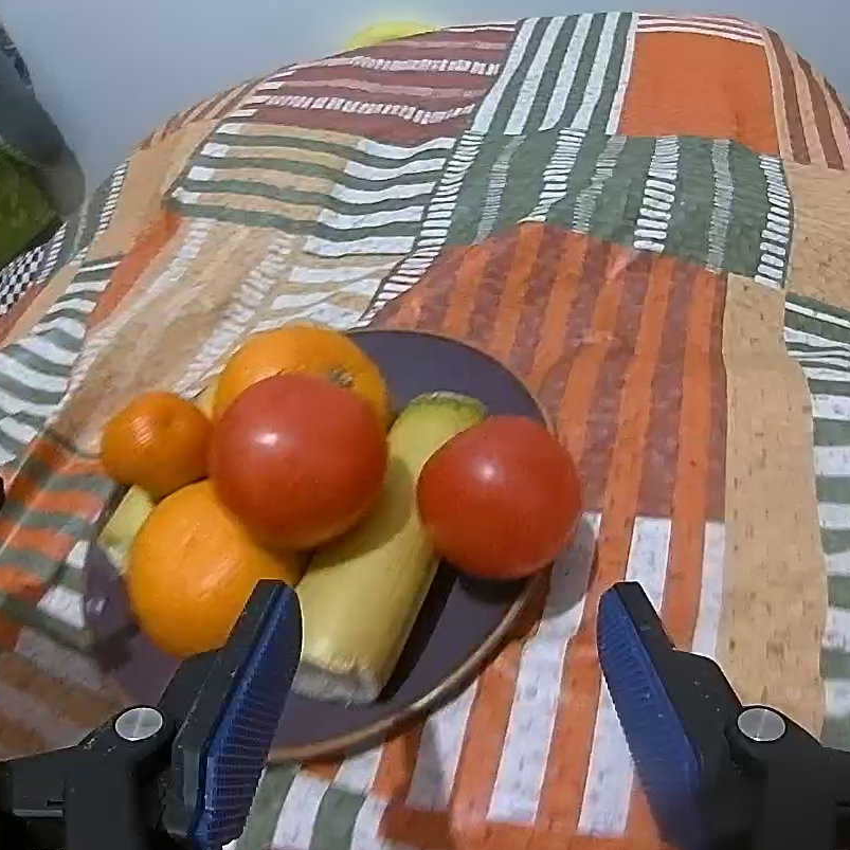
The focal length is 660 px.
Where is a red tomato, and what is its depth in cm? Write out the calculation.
Position in the image: (502, 489)
Edges: (430, 536), (573, 464)
Apparent size = sqrt((573 - 430)^2 + (536 - 464)^2) = 160 px
True size: about 4.4 cm
Distance = focal length * true size / apparent size = 660 * 4.4 / 160 = 18.2 cm
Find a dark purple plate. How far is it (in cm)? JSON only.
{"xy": [466, 618], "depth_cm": 18.8}
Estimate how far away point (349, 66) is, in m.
0.49
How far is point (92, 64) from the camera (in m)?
1.15
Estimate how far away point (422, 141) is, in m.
0.43
